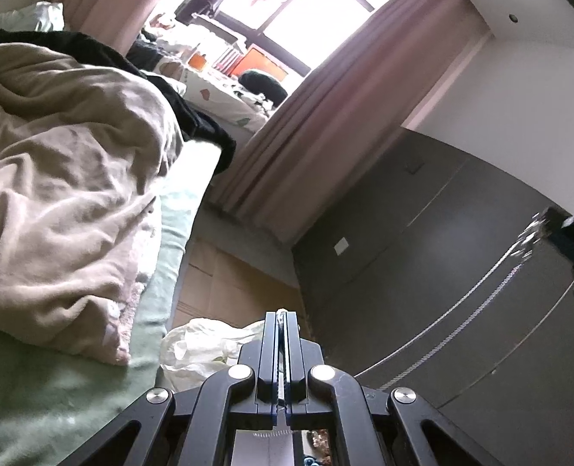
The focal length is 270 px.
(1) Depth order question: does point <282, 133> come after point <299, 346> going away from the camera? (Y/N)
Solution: Y
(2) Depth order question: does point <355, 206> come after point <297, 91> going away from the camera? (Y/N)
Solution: Y
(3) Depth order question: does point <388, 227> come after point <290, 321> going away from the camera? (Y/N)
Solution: Y
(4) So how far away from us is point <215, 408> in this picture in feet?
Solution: Somewhere near 0.2 feet.
